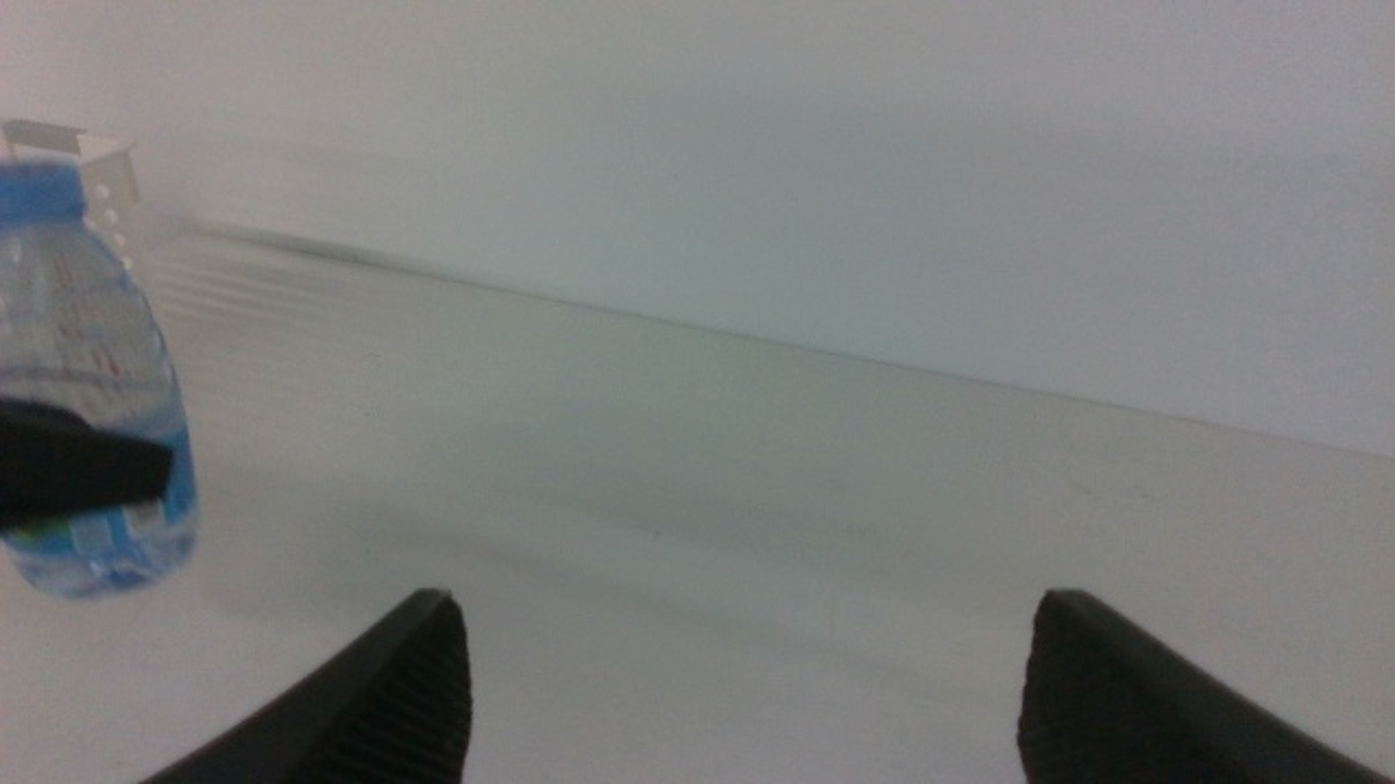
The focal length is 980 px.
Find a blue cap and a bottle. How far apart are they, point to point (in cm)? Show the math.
Blue cap: at (40, 186), depth: about 30.8 cm
Bottle: at (83, 358), depth: about 32.6 cm
Offset in the image plane: about 5.3 cm
Depth offset = 32.6 - 30.8 = 1.8 cm
Total distance = sqrt(offset in the image plane^2 + depth offset^2) = sqrt(5.3^2 + 1.8^2) = 5.6 cm
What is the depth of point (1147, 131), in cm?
52.2
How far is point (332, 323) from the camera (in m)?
0.70
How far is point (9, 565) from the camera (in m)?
0.50
